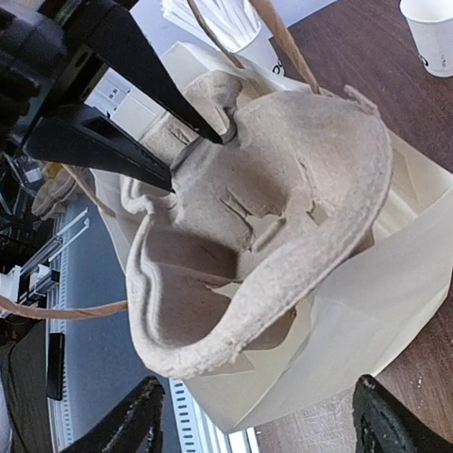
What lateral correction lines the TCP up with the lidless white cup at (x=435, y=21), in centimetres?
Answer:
21.3 cm right
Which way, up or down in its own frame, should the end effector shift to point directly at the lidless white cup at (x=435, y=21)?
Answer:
up
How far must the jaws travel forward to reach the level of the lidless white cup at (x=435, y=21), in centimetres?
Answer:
~29.3 cm
